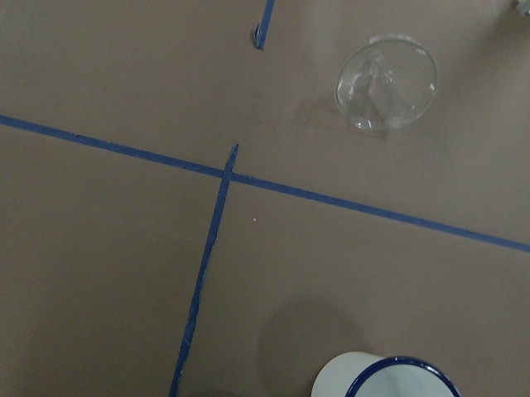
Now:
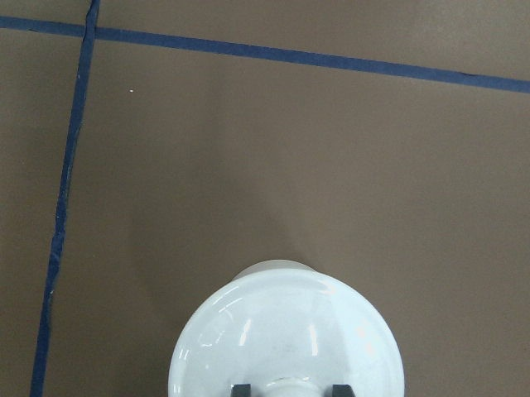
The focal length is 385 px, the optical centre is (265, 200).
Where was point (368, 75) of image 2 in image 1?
[411, 225]
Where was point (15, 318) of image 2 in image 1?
[146, 395]
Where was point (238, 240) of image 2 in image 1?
[326, 335]
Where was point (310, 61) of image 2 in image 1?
[374, 212]
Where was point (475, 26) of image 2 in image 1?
[472, 201]
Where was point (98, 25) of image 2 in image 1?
[234, 171]
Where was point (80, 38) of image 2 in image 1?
[220, 179]
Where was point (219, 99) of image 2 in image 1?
[314, 231]
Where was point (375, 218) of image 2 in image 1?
[418, 324]
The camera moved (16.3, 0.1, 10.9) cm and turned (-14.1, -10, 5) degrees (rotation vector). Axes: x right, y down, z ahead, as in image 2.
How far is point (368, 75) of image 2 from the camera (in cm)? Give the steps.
In image 1: (411, 225)
Lens distortion: small
With the camera's turn undone = (411, 225) rotated by (14.1, 10, -5) degrees = (496, 110)
Parallax in x = 496 − 368 = 128 px
Pixels from centre = 496 − 265 = 231 px
Depth = (focal length × move right − pixels from centre × move ahead) ÷ parallax = (385 × 16.3 − 231 × 10.9) ÷ 128 = (6275.5 − 2517.9) ÷ 128 = 3757.6 ÷ 128 = 29.4 cm
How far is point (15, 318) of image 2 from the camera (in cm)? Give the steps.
In image 1: (146, 395)
Lens distortion: small
With the camera's turn undone = (146, 395) rotated by (14.1, 10, -5) degrees = (235, 288)
Parallax in x = 235 − 15 = 220 px
Pixels from centre = 235 − 265 = -30 px
Depth = (focal length × move right − pixels from centre × move ahead) ÷ parallax = (385 × 16.3 − (-30) × 10.9) ÷ 220 = (6275.5 − (-327)) ÷ 220 = 6602.5 ÷ 220 = 30.0 cm
